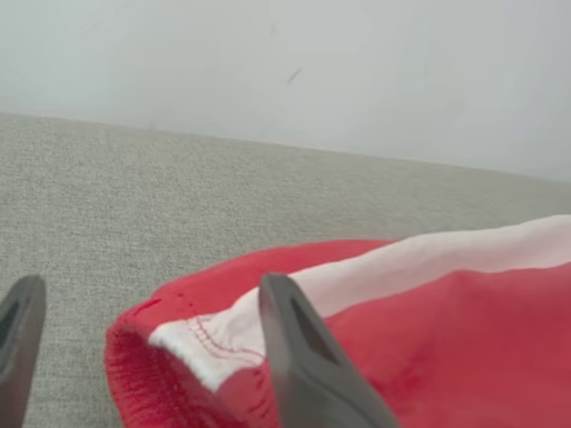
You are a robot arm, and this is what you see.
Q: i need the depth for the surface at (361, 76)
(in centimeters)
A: It's roughly 55.9 centimeters from the lens.
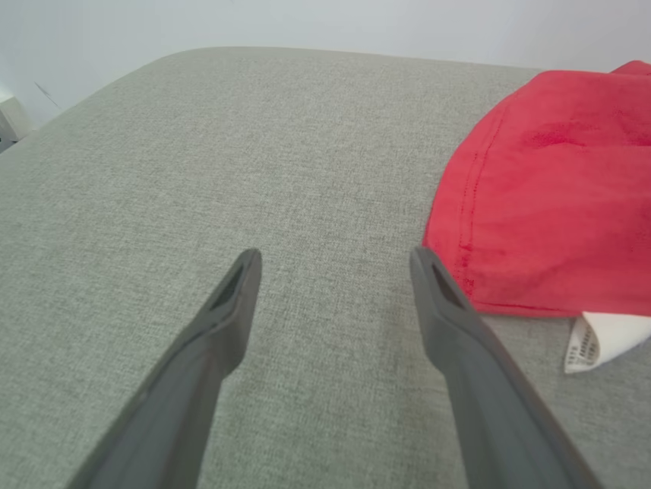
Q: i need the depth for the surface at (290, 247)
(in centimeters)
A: It's roughly 17.2 centimeters from the lens.
